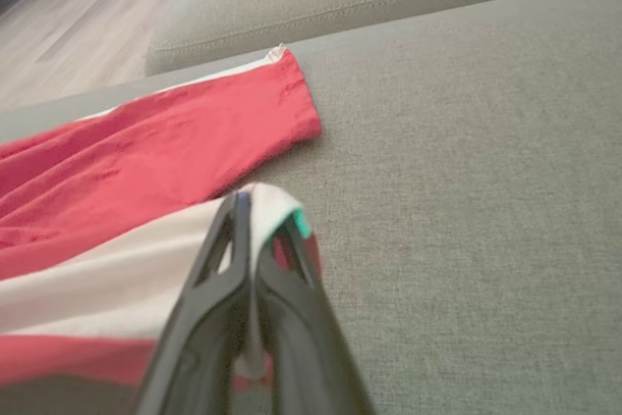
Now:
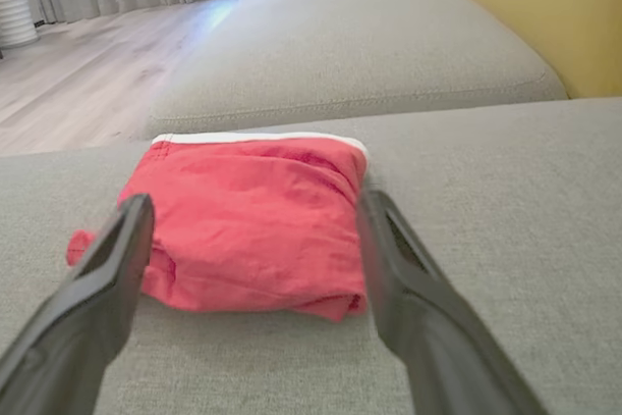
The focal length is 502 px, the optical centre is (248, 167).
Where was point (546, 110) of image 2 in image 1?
[536, 5]
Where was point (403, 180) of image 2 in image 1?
[355, 113]
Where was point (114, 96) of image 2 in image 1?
[144, 14]
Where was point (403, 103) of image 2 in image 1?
[402, 3]
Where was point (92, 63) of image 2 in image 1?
out of view
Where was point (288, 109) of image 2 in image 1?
[281, 25]
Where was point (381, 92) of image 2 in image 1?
out of view
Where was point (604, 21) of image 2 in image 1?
out of view
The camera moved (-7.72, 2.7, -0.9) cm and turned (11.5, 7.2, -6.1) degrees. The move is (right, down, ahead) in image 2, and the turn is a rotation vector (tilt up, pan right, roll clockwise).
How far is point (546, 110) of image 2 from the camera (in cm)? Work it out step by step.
In image 1: (536, 5)
Lens distortion: small
With the camera's turn undone = (536, 5) rotated by (-11.5, -7.2, 6.1) degrees = (458, 142)
Disparity in x = 458 - 546 = -88 px
Pixels from centre = 458 - 248 = 210 px
Depth = (focal length * move right - pixels from centre * move ahead) / disparity = (502 * (-7.72) - 210 * (-0.9)) / (-88) = (-3875.44 - (-189)) / (-88) = -3686.44 / (-88) = 41.9 cm
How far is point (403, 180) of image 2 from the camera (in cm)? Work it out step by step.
In image 1: (355, 113)
Lens distortion: small
With the camera's turn undone = (355, 113) rotated by (-11.5, -7.2, 6.1) degrees = (290, 222)
Disparity in x = 290 - 403 = -113 px
Pixels from centre = 290 - 248 = 42 px
Depth = (focal length * move right - pixels from centre * move ahead) / disparity = (502 * (-7.72) - 42 * (-0.9)) / (-113) = (-3875.44 - (-37.8)) / (-113) = -3837.64 / (-113) = 34.0 cm
